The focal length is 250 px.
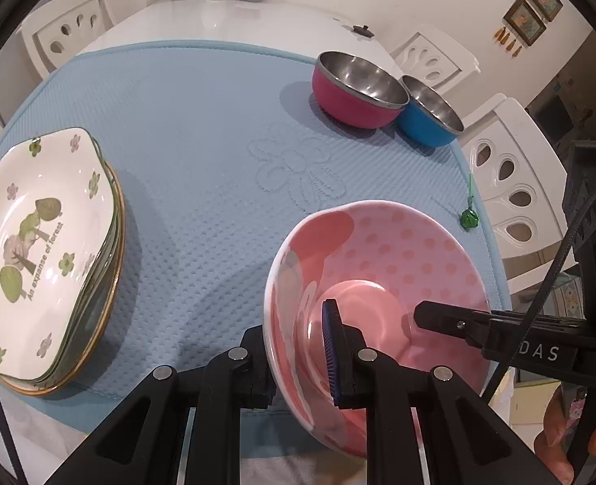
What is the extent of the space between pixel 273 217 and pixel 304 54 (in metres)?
0.372

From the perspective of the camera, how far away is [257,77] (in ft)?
0.880

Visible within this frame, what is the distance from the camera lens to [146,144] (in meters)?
0.186

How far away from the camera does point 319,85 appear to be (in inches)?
9.07

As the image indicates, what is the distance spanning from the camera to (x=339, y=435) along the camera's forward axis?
7.8cm

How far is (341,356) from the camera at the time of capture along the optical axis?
80mm

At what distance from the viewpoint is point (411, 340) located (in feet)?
0.524

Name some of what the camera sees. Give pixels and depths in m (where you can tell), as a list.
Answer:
- blue mat (208, 134): 0.209 m
- blue steel bowl (430, 119): 0.248 m
- magenta steel bowl (356, 90)

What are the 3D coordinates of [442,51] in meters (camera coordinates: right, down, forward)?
(0.418, -0.557, 0.463)

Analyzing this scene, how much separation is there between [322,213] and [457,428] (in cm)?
10.8

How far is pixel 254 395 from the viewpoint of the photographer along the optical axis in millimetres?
66

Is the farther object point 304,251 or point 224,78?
point 224,78

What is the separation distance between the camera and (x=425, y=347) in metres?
0.147

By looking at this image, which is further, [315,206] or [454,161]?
[454,161]

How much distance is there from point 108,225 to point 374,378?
5.58 inches

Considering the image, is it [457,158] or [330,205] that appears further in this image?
[457,158]

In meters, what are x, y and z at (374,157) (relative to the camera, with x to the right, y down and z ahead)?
(0.085, -0.096, 0.258)

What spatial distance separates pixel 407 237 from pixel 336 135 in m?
0.159
